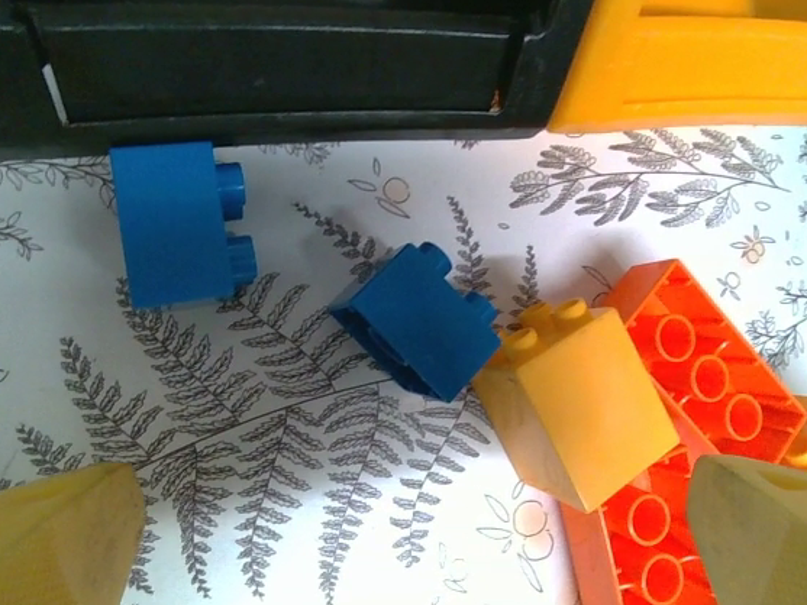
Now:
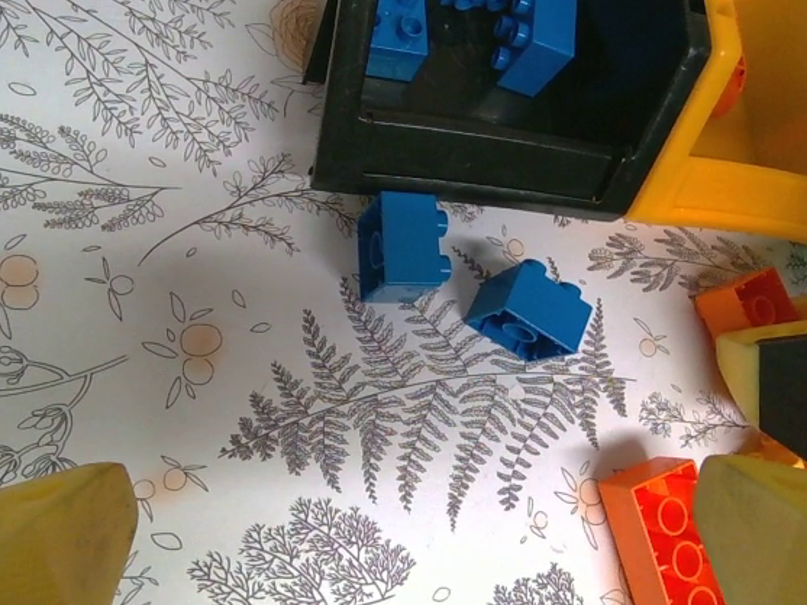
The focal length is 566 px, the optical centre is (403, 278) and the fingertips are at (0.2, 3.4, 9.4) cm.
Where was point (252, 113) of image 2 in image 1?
out of view
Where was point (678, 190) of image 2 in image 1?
[628, 75]
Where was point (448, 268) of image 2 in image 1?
[247, 261]
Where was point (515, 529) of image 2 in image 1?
[423, 589]
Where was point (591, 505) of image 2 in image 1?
[531, 536]
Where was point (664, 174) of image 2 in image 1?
[600, 52]
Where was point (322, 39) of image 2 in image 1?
out of view
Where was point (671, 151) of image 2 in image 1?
[607, 14]
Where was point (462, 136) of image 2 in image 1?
[227, 33]
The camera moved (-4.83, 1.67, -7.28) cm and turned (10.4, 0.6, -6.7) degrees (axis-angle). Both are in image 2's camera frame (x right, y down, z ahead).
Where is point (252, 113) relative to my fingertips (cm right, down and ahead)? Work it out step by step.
Match in image 1: out of view, so can't triangulate
Estimated depth ≈ 20.8 cm
Right of the camera = (x − centre x) × depth ÷ focal length = (252 − 403) × 20.8 ÷ 566 = -5.5 cm
Down from the camera = (y − centre y) × depth ÷ focal length = (113 − 278) × 20.8 ÷ 566 = -6.1 cm
Offset = (right, down, depth) − fingertips = (-5.5, -6.1, 20.8) − (0.2, 3.4, 9.4) = (-5.7, -9.5, 11.4) cm
If I closed now, would that point be between the fingertips? no
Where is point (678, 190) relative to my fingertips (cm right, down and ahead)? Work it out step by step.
Match in image 1: (628, 75)
Lens distortion: small
Without the rotation = (628, 75) rotated by (-10.4, -0.6, 6.7) degrees = (627, 211)
Disparity in x = 627 − 678 = -51 px
Pixels from centre = 627 − 403 = 224 px
Depth = (focal length × move right − pixels from centre × move ahead) ÷ disparity = (566 × (-4.83) − 224 × (-7.28)) ÷ (-51) = (-2733.78 − (-1630.72)) ÷ (-51) = -1103.06 ÷ (-51) = 21.6 cm
Right of the camera = (x − centre x) × depth ÷ focal length = (678 − 403) × 21.6 ÷ 566 = 10.5 cm
Down from the camera = (y − centre y) × depth ÷ focal length = (190 − 278) × 21.6 ÷ 566 = -3.4 cm
Offset = (right, down, depth) − fingertips = (10.5, -3.4, 21.6) − (0.2, 3.4, 9.4) = (10.3, -6.8, 12.2) cm
If I closed now, would that point be between the fingertips? no
